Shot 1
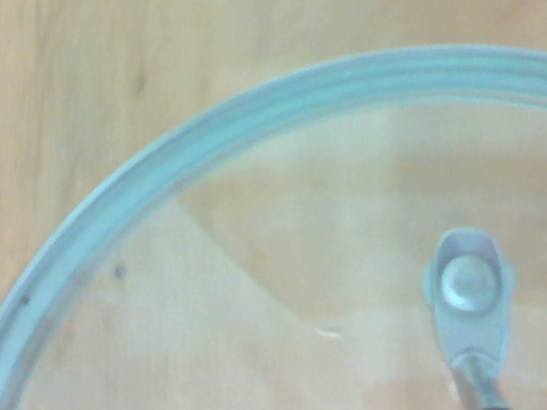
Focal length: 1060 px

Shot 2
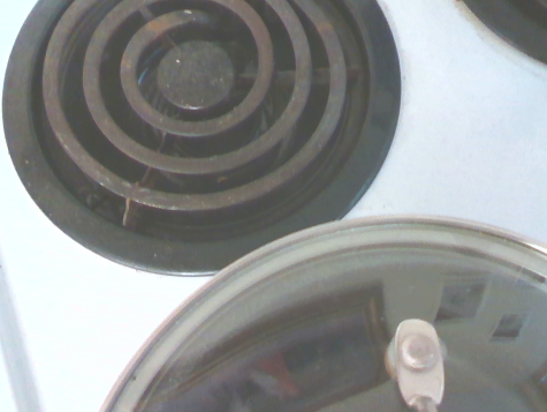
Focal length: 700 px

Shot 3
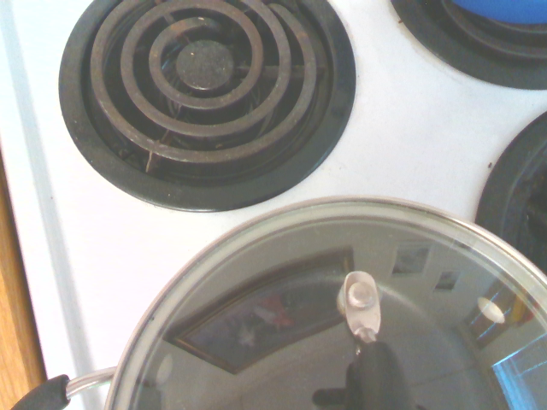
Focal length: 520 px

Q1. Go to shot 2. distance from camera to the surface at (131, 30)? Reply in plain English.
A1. It's 33.3 centimeters away.

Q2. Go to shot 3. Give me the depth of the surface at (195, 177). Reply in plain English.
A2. Maybe 30.5 centimeters.

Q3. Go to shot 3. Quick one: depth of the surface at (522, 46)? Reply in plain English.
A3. I'd say 32.4 centimeters.

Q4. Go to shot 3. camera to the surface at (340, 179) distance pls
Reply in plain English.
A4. The surface at (340, 179) sits about 31.2 centimeters away.

